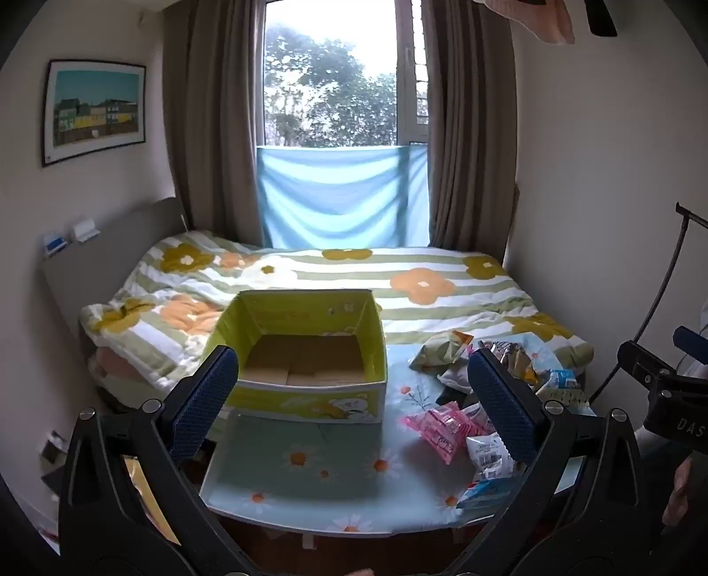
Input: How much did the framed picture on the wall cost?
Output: I can't tell what the picture cost from a photo.
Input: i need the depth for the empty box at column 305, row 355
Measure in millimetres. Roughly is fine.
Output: 570 mm
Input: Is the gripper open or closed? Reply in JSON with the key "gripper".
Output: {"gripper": "open"}
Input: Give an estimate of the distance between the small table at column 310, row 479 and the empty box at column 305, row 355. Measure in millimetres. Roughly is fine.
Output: 287 mm
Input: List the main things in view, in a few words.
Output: Bed, table, box, snack packets, curtains, window, framed picture
